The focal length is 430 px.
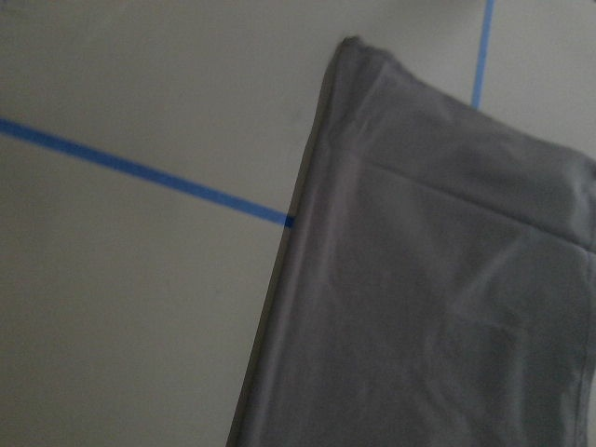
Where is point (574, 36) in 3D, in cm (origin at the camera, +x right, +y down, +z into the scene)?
(32.3, -22.2, 50.5)

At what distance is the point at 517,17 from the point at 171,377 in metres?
0.496

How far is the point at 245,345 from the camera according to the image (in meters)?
0.311

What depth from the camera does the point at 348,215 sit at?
0.356m

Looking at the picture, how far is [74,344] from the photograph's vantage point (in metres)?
0.271

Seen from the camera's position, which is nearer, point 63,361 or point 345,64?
point 63,361

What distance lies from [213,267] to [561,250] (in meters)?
0.357

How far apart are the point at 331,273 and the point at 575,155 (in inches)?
12.86

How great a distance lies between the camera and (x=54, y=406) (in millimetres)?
262

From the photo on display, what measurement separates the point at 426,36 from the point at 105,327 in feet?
1.237

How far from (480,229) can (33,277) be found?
0.364 metres

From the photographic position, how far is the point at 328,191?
0.350m

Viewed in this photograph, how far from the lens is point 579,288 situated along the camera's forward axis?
44.8 cm

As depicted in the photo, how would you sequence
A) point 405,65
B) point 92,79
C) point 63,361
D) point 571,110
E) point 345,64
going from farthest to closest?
point 571,110, point 405,65, point 345,64, point 92,79, point 63,361

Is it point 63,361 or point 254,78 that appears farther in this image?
point 254,78

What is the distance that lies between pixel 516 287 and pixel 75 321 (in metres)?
0.377

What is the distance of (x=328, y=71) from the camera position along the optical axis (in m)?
0.370

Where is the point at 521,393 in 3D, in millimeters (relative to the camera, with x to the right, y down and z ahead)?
(205, 154, 398)

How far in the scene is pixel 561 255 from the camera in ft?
1.454

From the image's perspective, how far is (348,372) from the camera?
338 mm

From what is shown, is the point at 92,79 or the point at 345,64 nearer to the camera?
the point at 92,79

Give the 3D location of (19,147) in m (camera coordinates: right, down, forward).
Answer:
(-0.177, -0.050, 0.274)

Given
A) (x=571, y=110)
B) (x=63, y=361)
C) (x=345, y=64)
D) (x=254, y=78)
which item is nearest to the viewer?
(x=63, y=361)
